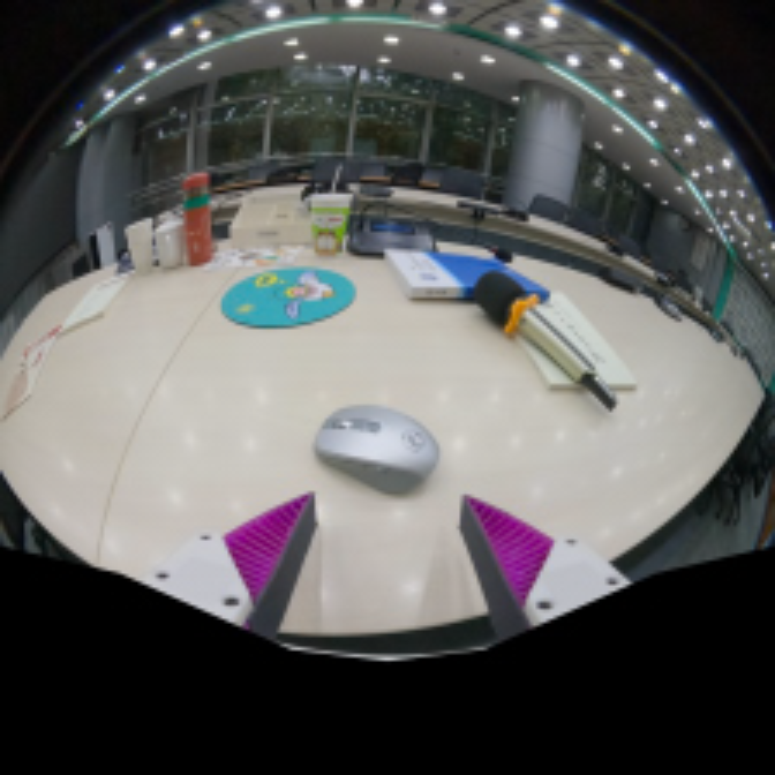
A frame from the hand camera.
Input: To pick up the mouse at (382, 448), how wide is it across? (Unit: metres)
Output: Looks like 0.057 m.
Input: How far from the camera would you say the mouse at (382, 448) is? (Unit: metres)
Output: Looks like 0.218 m.
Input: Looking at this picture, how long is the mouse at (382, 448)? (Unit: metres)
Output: Somewhere around 0.094 m.
